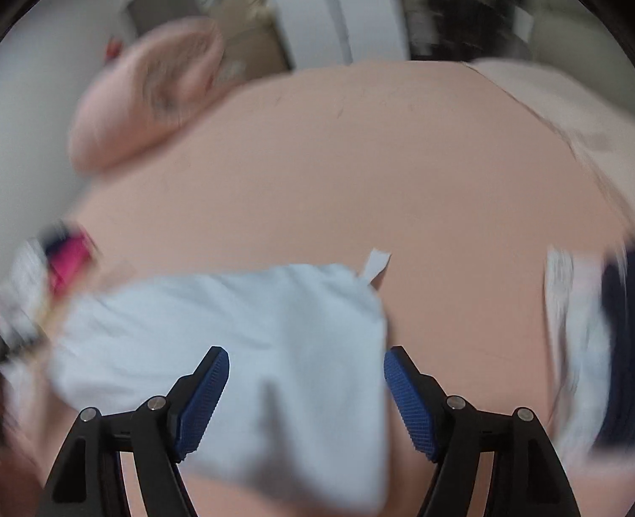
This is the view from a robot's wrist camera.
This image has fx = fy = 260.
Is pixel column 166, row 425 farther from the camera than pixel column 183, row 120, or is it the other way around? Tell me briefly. Pixel column 183, row 120 is further away.
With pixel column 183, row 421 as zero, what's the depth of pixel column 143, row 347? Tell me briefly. 5.0 inches behind.
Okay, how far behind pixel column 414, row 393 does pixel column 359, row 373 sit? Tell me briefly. 2.5 inches farther.
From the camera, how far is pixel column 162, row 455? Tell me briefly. Roughly 1.7 inches.
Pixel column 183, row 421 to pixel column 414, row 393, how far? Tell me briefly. Roughly 3.1 inches.
